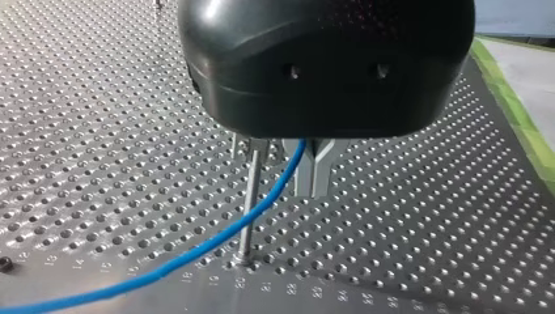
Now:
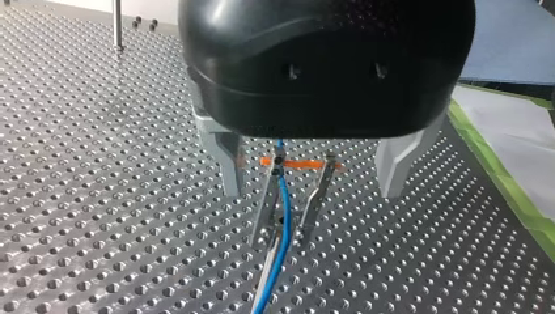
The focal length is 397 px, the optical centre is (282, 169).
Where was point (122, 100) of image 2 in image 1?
[156, 52]
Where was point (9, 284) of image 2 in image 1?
[53, 195]
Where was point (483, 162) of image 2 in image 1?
[509, 116]
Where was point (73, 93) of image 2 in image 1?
[114, 46]
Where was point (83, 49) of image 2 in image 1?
[125, 7]
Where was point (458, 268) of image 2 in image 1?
[459, 209]
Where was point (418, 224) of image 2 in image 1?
[425, 169]
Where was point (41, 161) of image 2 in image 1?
[83, 102]
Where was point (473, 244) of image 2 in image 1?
[479, 189]
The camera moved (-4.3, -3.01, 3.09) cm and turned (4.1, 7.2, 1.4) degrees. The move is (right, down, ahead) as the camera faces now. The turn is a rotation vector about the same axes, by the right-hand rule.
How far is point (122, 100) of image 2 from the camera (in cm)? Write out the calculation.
Match in image 1: (156, 52)
Lens distortion: small
With the camera's turn undone = (156, 52) rotated by (-4.1, -7.2, -1.4) degrees = (99, 81)
Shift in x = 99 - 122 = -23 px
Pixels from centre = 99 - 282 = -183 px
Depth = (focal length * move right - pixels from centre * move ahead) / shift = (397 * (-4.3) - (-183) * 3.09) / (-23) = (-1707.1 - (-565.47)) / (-23) = -1141.63 / (-23) = 49.6 cm
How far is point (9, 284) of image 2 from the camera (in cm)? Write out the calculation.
Match in image 1: (53, 195)
Lens distortion: small
With the camera's turn undone = (53, 195) rotated by (-4.1, -7.2, -1.4) degrees = (-20, 234)
Shift in y = 234 - 284 = -50 px
Pixels from centre = 234 - 169 = 65 px
Depth = (focal length * move down - pixels from centre * move ahead) / shift = (397 * (-3.01) - 65 * 3.09) / (-50) = (-1194.97 - 200.85) / (-50) = -1395.82 / (-50) = 27.9 cm
